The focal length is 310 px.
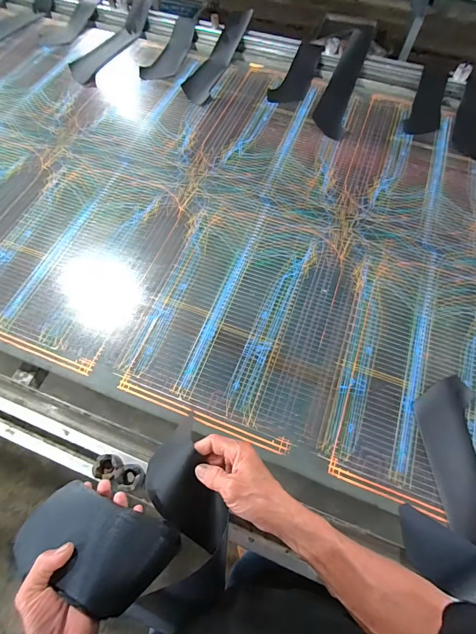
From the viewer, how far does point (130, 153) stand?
2.554ft

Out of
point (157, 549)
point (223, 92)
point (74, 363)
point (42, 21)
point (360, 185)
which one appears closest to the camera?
point (157, 549)

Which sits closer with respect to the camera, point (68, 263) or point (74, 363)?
point (74, 363)

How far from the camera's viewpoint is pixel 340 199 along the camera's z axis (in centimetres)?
73.1

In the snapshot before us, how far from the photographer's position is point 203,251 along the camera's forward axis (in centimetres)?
67.0

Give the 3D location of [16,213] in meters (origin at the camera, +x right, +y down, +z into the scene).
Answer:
(-0.490, -0.229, 0.691)

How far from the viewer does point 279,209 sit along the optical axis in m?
0.72

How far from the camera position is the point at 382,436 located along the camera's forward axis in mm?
526

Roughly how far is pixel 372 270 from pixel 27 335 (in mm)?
695

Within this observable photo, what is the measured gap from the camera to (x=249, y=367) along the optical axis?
1.880ft

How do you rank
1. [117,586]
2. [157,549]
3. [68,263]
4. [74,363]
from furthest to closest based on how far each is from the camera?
1. [68,263]
2. [74,363]
3. [157,549]
4. [117,586]

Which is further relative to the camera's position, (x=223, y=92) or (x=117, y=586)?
(x=223, y=92)

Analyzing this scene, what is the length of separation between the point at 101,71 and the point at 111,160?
0.35 m

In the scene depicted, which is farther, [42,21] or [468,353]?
[42,21]

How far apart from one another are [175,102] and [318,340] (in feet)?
2.48

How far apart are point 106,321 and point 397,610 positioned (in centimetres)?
57.3

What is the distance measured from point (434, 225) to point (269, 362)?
1.632ft

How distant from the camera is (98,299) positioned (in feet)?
2.04

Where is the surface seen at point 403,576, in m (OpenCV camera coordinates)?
(0.166, 0.260, 0.312)

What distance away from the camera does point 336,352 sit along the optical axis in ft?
1.92

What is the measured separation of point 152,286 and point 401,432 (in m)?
0.53

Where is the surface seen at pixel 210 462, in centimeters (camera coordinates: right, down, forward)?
(-3.4, 18.2, 39.0)

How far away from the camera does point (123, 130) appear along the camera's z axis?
0.81 meters
